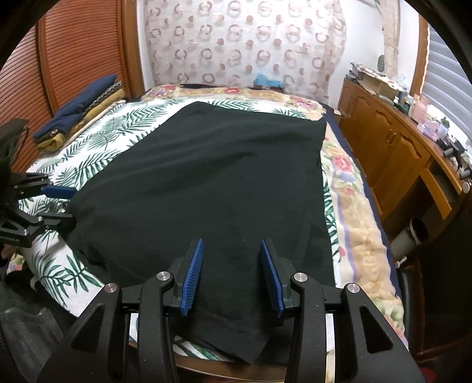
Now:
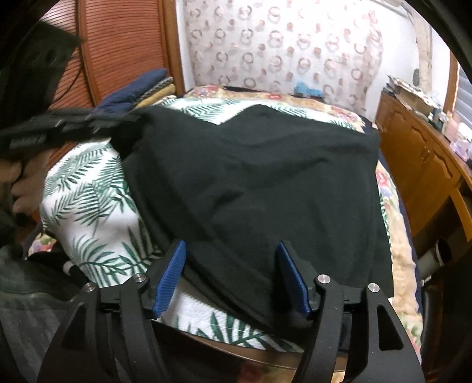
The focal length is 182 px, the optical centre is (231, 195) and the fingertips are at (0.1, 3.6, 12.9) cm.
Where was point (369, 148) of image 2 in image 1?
[307, 135]
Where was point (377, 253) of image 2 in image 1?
[310, 249]
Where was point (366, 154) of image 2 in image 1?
[303, 142]
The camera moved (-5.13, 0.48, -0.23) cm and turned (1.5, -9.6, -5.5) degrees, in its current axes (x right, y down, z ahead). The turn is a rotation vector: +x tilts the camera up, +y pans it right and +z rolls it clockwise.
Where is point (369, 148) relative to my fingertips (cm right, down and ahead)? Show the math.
Same point in image 1: (307, 135)
Lens distortion: too large to triangulate
Estimated depth ≈ 20.3 cm
Right of the camera ≈ 20.4 cm
Down from the camera ≈ -6.9 cm
From the fingertips = (right, down, depth) - fingertips = (20.4, -6.9, 20.3) - (0.1, 3.6, 12.9) = (20.3, -10.5, 7.4) cm
Would the fingertips close on that exact spot? no
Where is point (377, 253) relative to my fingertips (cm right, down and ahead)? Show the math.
Same point in image 1: (310, 249)
Lens distortion: too large to triangulate
Estimated depth ≈ 11.9 cm
Right of the camera ≈ 13.4 cm
Down from the camera ≈ 5.3 cm
From the fingertips = (right, down, depth) - fingertips = (13.4, 5.3, 11.9) - (0.1, 3.6, 12.9) = (13.3, 1.7, -1.0) cm
Would the fingertips close on that exact spot? no
